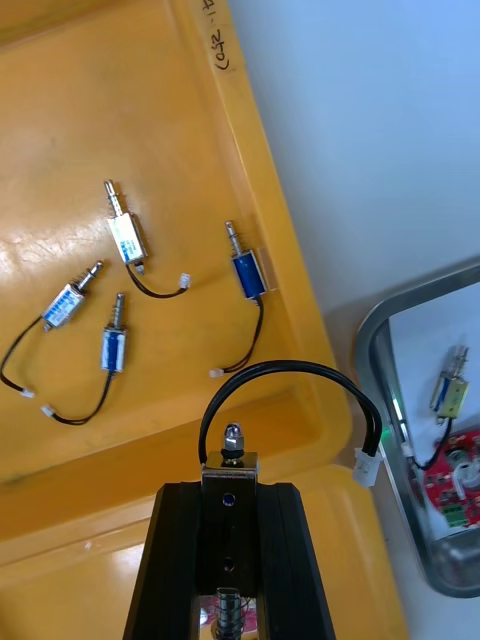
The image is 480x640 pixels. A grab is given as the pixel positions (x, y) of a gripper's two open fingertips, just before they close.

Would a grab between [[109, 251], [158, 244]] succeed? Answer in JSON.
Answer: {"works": true}

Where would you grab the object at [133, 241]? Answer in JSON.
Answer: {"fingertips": [[103, 245], [158, 230]]}

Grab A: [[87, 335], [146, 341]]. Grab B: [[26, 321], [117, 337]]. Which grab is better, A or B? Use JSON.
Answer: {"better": "A", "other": "finger_hits_object"}

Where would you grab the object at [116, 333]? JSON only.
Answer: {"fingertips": [[89, 347], [141, 354]]}

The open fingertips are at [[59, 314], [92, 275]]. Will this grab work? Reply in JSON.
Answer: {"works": false, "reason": "too_narrow"}

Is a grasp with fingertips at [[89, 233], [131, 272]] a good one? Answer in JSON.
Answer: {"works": false, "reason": "slips"}

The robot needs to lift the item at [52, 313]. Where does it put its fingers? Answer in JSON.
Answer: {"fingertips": [[53, 277], [97, 312]]}

